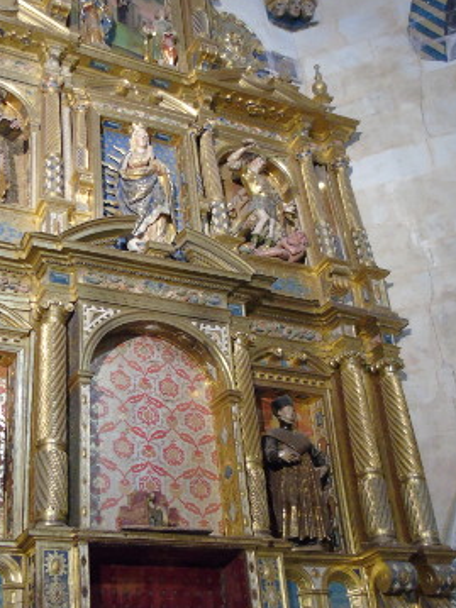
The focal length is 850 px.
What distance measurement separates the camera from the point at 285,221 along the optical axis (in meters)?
9.39

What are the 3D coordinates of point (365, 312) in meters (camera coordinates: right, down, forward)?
(1.32, 0.08, 8.33)

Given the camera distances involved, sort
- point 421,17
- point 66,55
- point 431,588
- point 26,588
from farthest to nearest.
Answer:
1. point 421,17
2. point 66,55
3. point 431,588
4. point 26,588

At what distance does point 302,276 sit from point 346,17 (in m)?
4.23

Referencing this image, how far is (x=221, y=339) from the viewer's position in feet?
24.7

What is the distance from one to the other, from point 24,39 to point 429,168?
179 inches

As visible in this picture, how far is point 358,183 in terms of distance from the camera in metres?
9.86

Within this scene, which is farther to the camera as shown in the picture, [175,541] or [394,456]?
[394,456]

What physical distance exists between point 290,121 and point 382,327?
285 centimetres

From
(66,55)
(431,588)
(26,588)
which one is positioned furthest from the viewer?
(66,55)

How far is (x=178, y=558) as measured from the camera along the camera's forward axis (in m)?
6.41

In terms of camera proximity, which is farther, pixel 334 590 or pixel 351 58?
pixel 351 58

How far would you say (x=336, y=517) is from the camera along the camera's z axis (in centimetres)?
740

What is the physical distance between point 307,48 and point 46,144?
14.9 ft

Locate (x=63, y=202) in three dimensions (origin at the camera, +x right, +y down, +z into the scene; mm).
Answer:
(-1481, -916, 7647)

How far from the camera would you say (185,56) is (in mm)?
9869

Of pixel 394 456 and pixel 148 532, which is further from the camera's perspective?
pixel 394 456

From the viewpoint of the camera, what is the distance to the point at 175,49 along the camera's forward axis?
993cm

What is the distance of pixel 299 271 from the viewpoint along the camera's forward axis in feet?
29.2

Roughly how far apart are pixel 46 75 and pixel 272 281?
308 centimetres

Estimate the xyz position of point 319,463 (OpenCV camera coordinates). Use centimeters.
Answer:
(81, 141, 760)

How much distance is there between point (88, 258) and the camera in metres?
7.19

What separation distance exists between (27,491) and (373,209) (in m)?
5.23
